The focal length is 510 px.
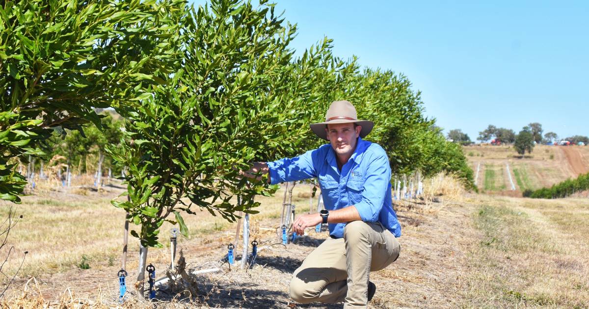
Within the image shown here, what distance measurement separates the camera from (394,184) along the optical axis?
36406 millimetres

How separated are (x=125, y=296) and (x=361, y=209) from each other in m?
2.71

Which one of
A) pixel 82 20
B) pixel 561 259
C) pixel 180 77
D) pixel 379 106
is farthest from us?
pixel 379 106

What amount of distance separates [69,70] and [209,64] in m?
2.08

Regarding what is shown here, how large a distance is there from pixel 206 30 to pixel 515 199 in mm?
52461

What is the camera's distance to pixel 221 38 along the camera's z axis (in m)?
5.69

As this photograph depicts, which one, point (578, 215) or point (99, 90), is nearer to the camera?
point (99, 90)

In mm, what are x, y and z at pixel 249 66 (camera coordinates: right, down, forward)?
(-538, -1044, 5992)

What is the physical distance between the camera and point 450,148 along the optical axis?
47.0 m

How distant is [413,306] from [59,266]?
7.30 meters

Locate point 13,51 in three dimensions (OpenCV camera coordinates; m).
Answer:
(-1.79, -0.66, 3.22)

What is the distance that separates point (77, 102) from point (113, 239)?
1232cm

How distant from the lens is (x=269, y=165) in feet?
17.0

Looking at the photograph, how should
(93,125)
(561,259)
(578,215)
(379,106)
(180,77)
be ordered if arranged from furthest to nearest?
(93,125) > (578,215) > (379,106) > (561,259) > (180,77)

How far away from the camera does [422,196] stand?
127ft

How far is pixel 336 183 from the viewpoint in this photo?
5.07m

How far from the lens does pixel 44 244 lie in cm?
1405

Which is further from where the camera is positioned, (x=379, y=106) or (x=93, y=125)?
(x=93, y=125)

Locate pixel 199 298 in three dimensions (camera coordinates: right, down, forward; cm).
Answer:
(-111, 168, 589)

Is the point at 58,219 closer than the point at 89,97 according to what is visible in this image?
No

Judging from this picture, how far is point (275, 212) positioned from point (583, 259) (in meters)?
13.5

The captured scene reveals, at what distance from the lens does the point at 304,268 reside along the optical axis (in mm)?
5238

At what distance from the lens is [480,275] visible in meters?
8.54
